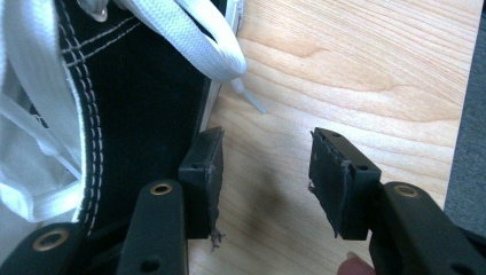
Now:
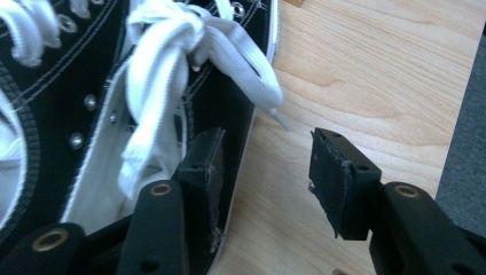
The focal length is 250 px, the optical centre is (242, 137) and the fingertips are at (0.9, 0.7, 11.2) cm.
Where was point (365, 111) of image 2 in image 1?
[356, 84]
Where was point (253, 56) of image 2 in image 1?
[200, 8]
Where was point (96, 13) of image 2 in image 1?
out of view
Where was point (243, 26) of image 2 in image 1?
out of view
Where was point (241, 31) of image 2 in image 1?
out of view
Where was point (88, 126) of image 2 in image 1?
out of view
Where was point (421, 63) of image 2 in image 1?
[419, 24]
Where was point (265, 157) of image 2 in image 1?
[234, 148]
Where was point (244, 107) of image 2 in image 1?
[195, 83]
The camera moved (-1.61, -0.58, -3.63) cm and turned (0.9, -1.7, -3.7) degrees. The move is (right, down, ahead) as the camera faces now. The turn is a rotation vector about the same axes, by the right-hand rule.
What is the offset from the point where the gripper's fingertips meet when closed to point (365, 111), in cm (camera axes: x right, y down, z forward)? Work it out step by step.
In image 1: (356, 84)
Lens distortion: small
Corrected for the turn = (356, 84) rotated by (-0.9, 1.7, 3.7) degrees = (368, 95)
Shift in y = 95 - 111 = -16 px
Pixels from centre = 95 - 137 = -42 px
Depth = (focal length * move down - pixels from centre * move ahead) / shift = (250 * (-0.58) - (-42) * (-3.63)) / (-16) = (-145 - 152.46) / (-16) = -297.46 / (-16) = 18.6 cm
Right of the camera = (x - centre x) * depth / focal length = (365 - 242) * 18.6 / 250 = 9.2 cm
Down from the camera = (y - centre y) * depth / focal length = (111 - 137) * 18.6 / 250 = -1.9 cm
From the fingertips = (right, down, depth) - fingertips = (9.2, -1.9, 18.6) - (0.9, 0.7, 11.2) = (8.3, -2.6, 7.4) cm
Would the fingertips close on that exact spot? no
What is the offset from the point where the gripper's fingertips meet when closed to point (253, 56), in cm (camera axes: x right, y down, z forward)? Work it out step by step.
In image 1: (200, 8)
Lens distortion: small
Corrected for the turn = (200, 8) rotated by (-0.9, 1.7, 3.7) degrees = (216, 11)
Shift in y = 11 - 56 = -45 px
Pixels from centre = 11 - 137 = -126 px
Depth = (focal length * move down - pixels from centre * move ahead) / shift = (250 * (-0.58) - (-126) * (-3.63)) / (-45) = (-145 - 457.38) / (-45) = -602.38 / (-45) = 13.4 cm
Right of the camera = (x - centre x) * depth / focal length = (253 - 242) * 13.4 / 250 = 0.6 cm
Down from the camera = (y - centre y) * depth / focal length = (56 - 137) * 13.4 / 250 = -4.3 cm
From the fingertips = (right, down, depth) - fingertips = (0.6, -4.3, 13.4) - (0.9, 0.7, 11.2) = (-0.3, -5.0, 2.2) cm
Would the fingertips close on that exact spot? no
